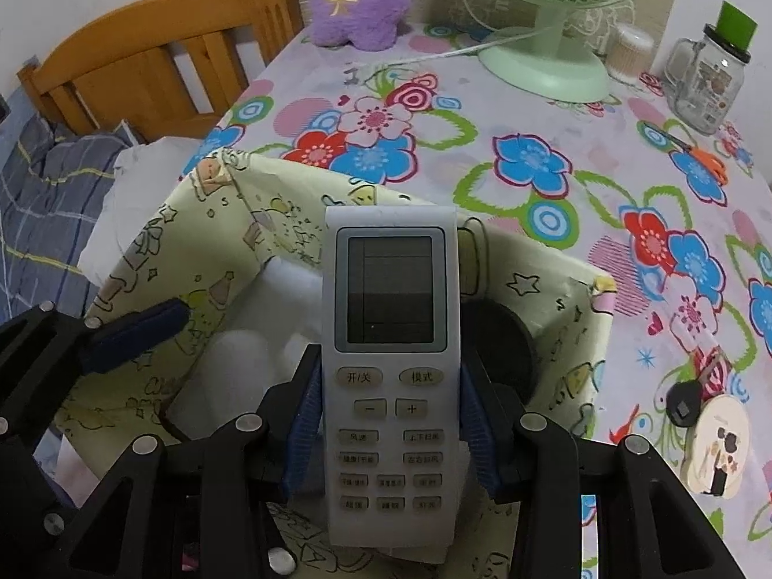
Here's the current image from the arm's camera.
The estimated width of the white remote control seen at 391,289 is 42 mm.
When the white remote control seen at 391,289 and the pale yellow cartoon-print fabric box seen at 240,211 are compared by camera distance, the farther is the pale yellow cartoon-print fabric box.
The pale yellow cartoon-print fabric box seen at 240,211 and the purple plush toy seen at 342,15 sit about 323 mm from each other.
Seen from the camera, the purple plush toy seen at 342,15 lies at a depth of 355 mm.
